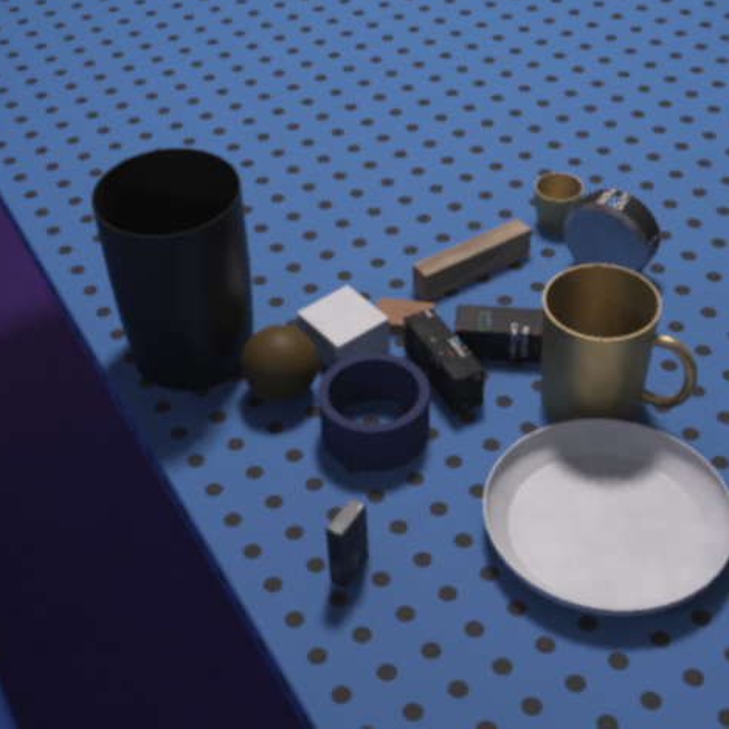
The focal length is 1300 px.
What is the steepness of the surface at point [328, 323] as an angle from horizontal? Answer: 0 deg
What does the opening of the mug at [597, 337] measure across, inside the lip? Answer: 9 centimetres
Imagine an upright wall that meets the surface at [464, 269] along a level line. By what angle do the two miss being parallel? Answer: 1 deg
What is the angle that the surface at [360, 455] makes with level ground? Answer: 90 deg
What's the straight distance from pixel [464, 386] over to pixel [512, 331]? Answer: 8 centimetres
